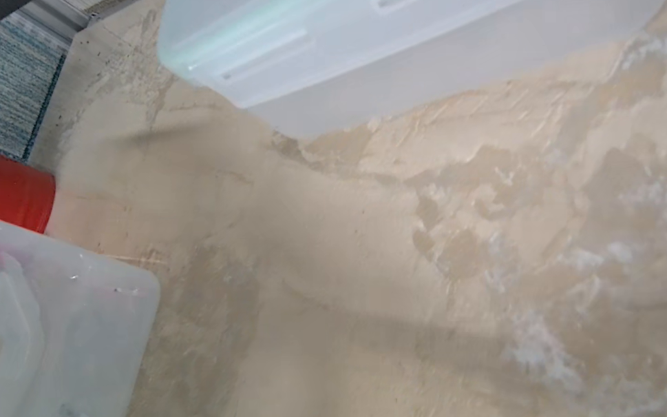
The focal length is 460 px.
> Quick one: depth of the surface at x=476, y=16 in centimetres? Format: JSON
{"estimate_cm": 14.6}
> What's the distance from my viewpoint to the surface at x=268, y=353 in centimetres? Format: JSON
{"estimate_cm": 22.0}
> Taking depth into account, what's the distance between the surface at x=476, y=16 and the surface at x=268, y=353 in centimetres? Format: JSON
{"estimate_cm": 15.8}
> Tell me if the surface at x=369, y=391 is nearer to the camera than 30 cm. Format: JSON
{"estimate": true}
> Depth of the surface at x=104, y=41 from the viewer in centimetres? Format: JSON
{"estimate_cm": 53.0}
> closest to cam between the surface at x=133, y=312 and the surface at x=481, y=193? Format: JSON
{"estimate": "surface at x=481, y=193"}
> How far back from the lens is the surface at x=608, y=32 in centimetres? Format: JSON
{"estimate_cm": 15.5}
